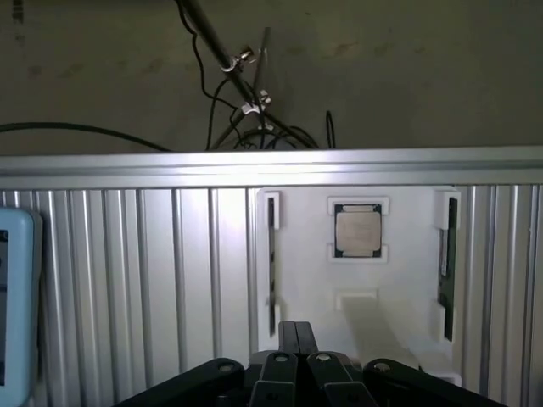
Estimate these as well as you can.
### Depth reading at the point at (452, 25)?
Seen from the camera, the point at (452, 25) lies at a depth of 113.5 centimeters.

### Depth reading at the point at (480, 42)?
Seen from the camera, the point at (480, 42) lies at a depth of 113.0 centimeters.

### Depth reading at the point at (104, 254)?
Seen from the camera, the point at (104, 254) lies at a depth of 36.3 centimeters.

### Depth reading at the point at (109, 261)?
Seen from the camera, the point at (109, 261) lies at a depth of 36.5 centimeters.

